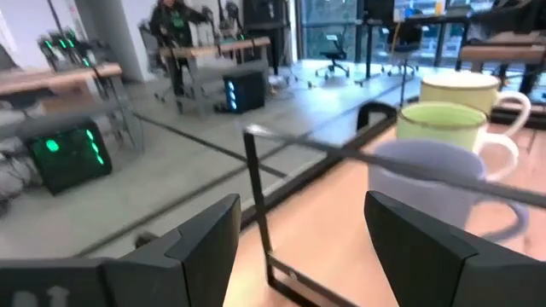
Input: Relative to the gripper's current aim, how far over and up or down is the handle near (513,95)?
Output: Right: 27.9 cm, up: 1.2 cm.
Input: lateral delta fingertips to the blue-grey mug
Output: Right: 10.5 cm.
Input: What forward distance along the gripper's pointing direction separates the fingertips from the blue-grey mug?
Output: 7.3 cm.
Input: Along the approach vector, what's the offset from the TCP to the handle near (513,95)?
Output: 24.5 cm.
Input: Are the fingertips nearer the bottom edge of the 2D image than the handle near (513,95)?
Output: Yes.
